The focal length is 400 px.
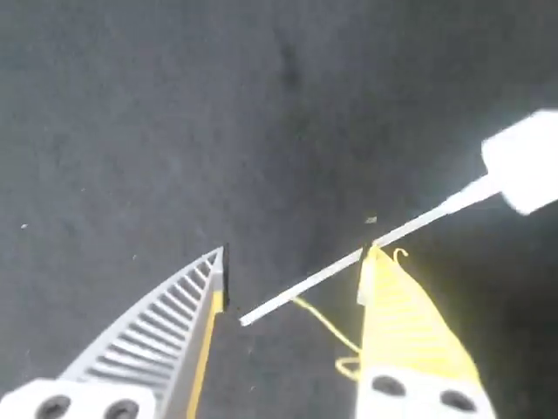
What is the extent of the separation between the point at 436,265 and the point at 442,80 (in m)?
0.059

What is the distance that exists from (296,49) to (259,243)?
70mm

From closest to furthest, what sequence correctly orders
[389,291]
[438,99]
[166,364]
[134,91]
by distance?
[166,364], [389,291], [438,99], [134,91]

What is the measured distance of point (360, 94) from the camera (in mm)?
134

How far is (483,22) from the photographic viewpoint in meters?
0.123

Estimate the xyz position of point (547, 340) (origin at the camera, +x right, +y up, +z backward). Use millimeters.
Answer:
(83, -41, -118)

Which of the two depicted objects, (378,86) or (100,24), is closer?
(378,86)

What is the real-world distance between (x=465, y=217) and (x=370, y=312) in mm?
50

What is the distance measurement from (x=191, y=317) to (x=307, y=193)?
6.2 centimetres

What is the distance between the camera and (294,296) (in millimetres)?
141

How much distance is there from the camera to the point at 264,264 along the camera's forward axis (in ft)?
0.472

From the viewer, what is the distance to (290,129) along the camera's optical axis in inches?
5.55

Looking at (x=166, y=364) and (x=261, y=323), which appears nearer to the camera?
(x=166, y=364)

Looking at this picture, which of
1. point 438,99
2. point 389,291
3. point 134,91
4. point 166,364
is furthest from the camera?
point 134,91

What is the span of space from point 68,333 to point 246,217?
0.094 meters

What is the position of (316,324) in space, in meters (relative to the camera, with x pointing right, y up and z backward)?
(0.017, -0.042, -0.138)

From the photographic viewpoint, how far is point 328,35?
0.137 meters

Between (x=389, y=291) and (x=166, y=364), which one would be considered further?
(x=389, y=291)

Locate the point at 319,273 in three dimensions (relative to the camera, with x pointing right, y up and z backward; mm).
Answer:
(18, -25, -138)

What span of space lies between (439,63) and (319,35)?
0.133 feet

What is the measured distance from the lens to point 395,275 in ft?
0.362

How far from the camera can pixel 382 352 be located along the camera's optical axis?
8.6cm

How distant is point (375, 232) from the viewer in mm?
133
